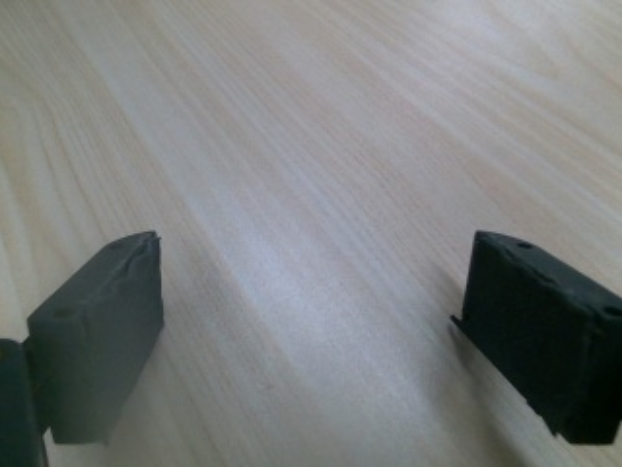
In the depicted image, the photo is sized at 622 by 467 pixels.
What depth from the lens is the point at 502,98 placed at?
0.147 metres

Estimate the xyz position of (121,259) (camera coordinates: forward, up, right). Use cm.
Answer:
(7.3, -0.5, -3.4)

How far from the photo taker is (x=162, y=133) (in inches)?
5.16

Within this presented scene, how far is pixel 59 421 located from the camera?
0.061 meters

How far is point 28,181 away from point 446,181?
4.89 inches

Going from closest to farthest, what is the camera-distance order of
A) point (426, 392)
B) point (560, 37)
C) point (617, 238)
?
point (426, 392), point (617, 238), point (560, 37)

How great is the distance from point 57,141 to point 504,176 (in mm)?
138

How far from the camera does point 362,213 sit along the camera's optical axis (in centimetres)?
12.1

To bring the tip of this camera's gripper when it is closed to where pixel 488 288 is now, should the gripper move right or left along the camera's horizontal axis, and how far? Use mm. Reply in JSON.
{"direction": "right", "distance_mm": 34}

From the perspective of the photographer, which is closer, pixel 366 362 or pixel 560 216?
pixel 366 362

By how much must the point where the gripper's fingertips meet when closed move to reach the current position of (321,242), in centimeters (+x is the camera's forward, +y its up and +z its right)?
(0.3, 0.4, 0.3)

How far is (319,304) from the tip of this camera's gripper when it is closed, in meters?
0.013

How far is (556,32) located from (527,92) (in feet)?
0.124

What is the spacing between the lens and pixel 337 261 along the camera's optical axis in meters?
0.113

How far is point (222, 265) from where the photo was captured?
4.35 inches

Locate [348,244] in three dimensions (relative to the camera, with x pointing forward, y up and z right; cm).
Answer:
(11.6, -0.3, 1.0)

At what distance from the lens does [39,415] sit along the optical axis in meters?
0.060

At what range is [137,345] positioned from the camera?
0.076 meters

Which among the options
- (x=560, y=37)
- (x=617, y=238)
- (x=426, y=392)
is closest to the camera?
(x=426, y=392)

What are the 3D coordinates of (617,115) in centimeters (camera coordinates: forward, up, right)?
(14.6, 3.9, 10.0)

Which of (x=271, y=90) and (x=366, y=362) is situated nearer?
(x=366, y=362)

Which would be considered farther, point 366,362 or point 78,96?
point 78,96

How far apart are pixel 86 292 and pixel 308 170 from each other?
0.078m

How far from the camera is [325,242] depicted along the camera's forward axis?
0.116m

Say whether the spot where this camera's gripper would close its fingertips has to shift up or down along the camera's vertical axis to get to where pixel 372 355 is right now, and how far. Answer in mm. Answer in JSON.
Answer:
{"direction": "down", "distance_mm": 22}

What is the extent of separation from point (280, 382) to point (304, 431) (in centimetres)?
1.1

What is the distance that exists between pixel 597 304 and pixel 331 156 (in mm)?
82
